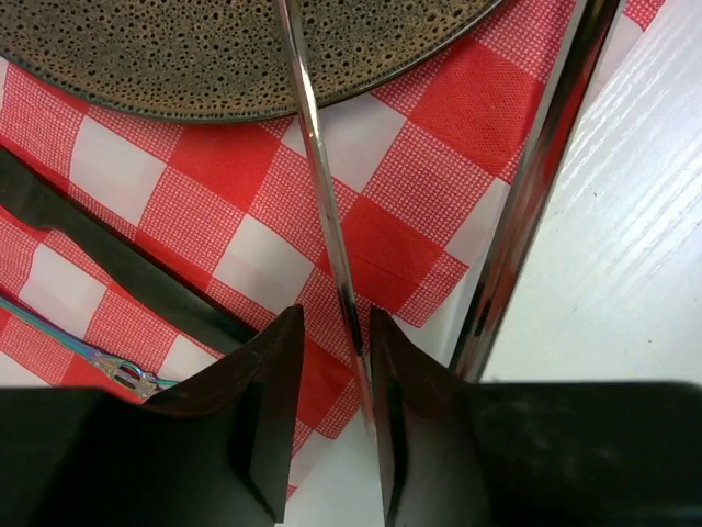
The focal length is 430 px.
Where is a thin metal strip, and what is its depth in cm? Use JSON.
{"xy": [593, 19], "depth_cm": 11.9}
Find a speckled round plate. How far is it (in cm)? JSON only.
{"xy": [201, 60], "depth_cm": 13.1}
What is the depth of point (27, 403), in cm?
3.4
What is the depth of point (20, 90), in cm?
15.3
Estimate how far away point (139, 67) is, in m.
0.132
